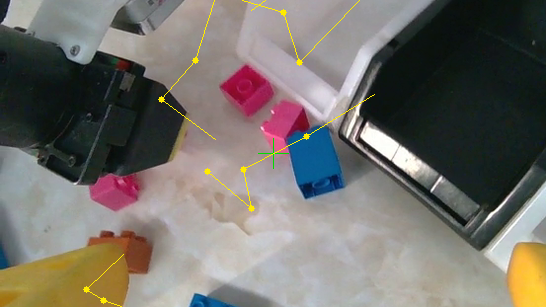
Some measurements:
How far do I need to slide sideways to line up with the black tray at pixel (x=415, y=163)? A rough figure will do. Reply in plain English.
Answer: Seen from the wrist camera, the black tray at pixel (x=415, y=163) is offset from the fingertips by 6cm to the right.
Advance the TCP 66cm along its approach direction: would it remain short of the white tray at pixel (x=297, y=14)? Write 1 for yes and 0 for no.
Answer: 0
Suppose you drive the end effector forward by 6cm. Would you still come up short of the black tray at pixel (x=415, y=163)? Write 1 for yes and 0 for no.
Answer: 1
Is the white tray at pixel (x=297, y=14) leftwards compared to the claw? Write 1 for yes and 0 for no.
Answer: 1
